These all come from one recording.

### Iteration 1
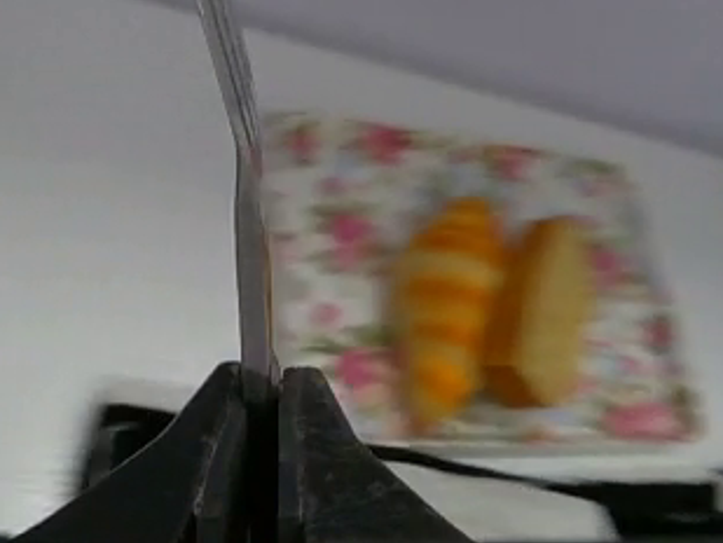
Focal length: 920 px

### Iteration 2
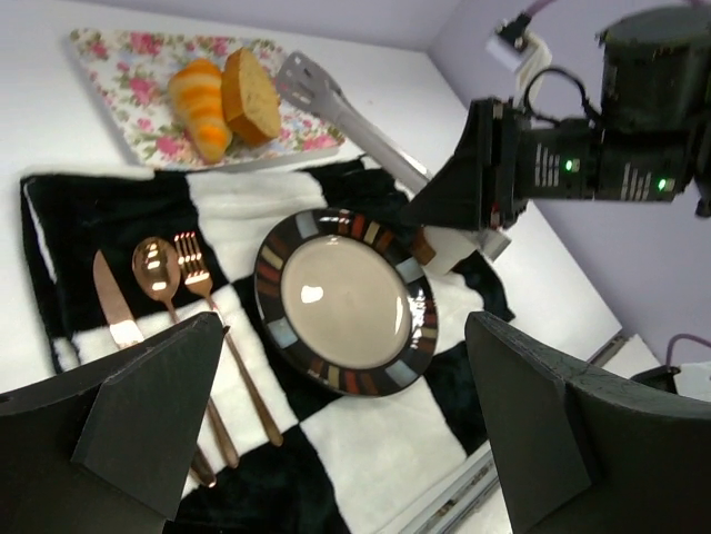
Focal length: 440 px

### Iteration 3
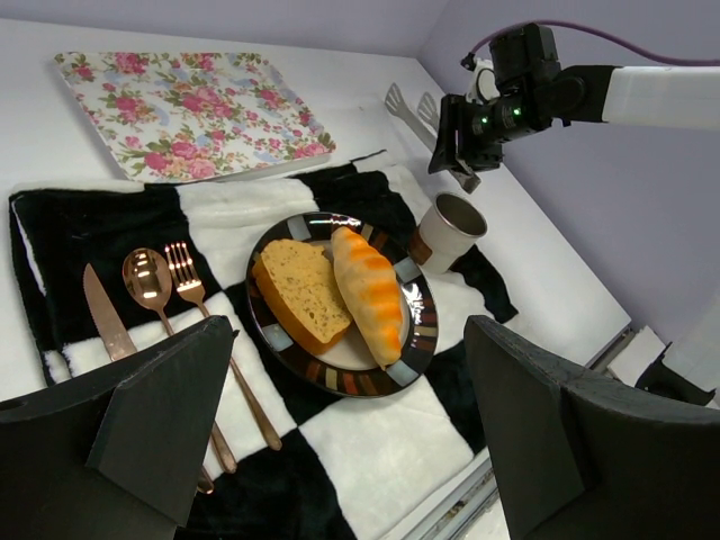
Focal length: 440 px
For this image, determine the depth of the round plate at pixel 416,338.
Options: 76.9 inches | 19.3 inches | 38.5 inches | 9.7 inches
19.3 inches
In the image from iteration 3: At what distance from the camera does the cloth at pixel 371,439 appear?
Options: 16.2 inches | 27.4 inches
16.2 inches
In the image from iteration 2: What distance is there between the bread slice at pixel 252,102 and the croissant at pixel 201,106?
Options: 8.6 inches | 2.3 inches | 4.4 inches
2.3 inches
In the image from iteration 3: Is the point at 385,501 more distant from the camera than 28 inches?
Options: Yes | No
No
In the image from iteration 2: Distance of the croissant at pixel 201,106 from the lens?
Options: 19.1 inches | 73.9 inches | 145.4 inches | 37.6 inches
19.1 inches
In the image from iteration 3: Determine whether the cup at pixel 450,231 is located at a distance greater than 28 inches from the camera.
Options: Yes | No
No
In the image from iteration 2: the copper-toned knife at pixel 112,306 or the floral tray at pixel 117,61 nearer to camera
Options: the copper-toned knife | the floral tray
the copper-toned knife
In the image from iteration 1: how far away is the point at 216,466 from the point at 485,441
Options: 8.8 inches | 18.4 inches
18.4 inches
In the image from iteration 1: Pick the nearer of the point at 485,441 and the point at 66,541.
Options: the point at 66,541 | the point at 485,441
the point at 66,541
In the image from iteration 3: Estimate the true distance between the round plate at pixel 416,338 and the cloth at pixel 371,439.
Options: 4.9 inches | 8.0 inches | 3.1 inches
4.9 inches
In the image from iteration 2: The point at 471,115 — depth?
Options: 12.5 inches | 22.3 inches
12.5 inches
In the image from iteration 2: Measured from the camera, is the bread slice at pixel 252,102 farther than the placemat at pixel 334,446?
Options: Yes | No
Yes
